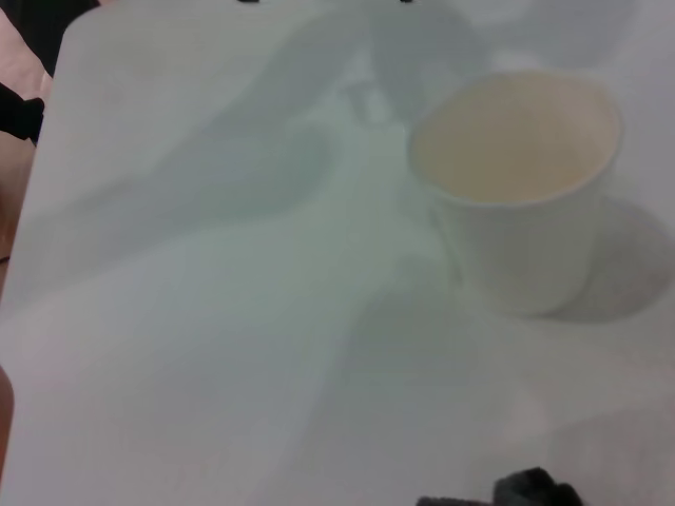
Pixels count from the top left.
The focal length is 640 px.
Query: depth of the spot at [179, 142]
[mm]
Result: It's 437 mm away.
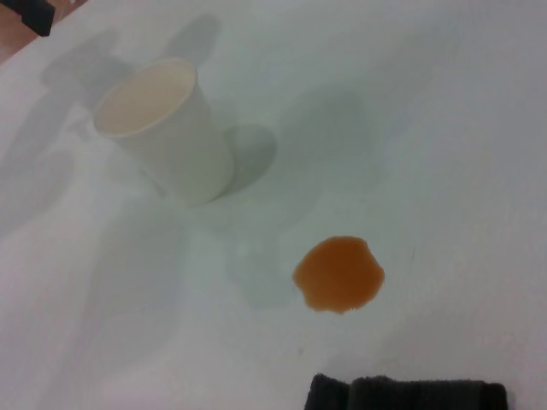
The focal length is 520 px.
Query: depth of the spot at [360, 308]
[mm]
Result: It's 276 mm away.
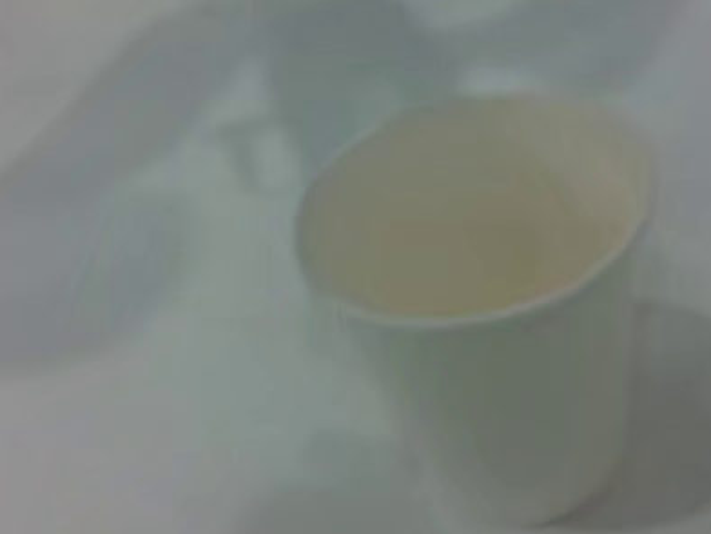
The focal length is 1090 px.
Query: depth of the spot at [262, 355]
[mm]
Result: It's 332 mm away.
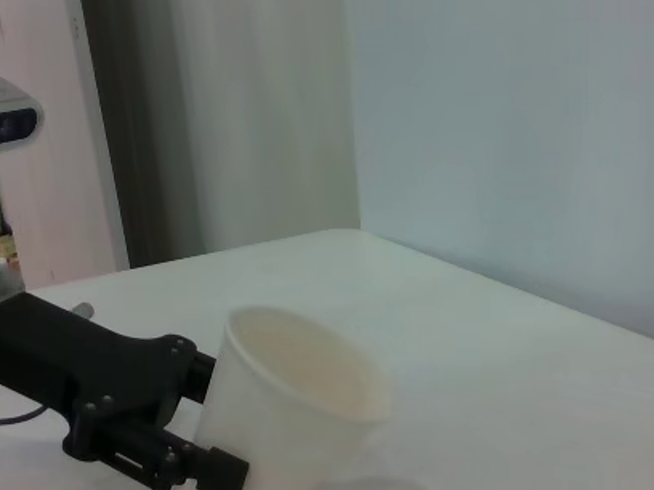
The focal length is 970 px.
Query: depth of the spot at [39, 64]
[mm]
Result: It's 1761 mm away.
